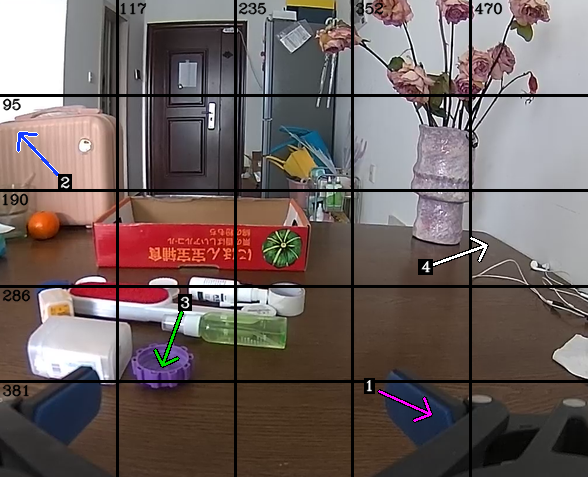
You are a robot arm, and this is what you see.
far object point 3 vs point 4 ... point 4
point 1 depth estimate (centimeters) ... 10.1
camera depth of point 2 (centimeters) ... 77.0
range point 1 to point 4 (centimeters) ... 93.3
